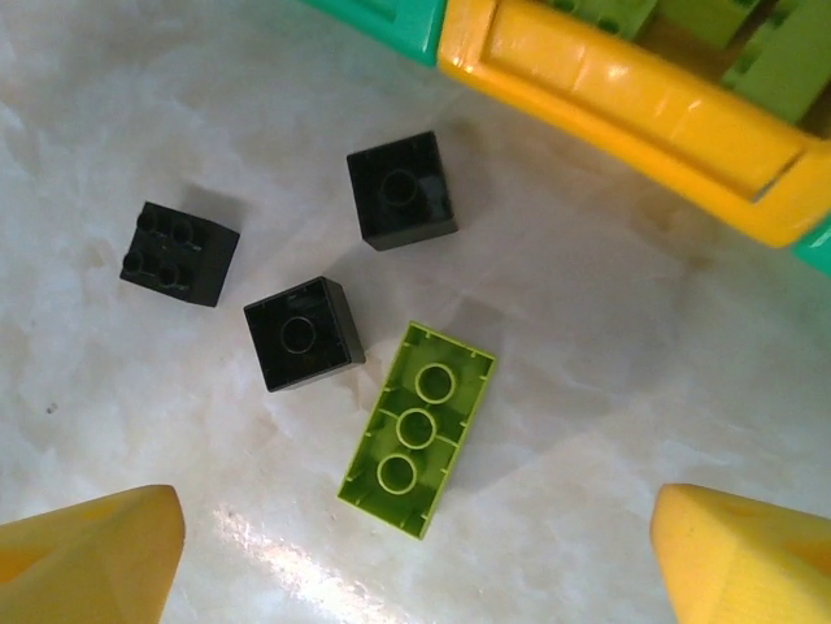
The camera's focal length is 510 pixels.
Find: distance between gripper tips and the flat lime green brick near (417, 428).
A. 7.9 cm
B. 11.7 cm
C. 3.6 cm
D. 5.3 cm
A
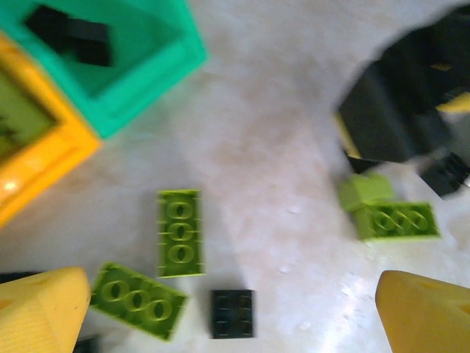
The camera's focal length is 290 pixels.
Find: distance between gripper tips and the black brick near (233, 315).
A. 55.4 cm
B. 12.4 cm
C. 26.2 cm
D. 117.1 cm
B
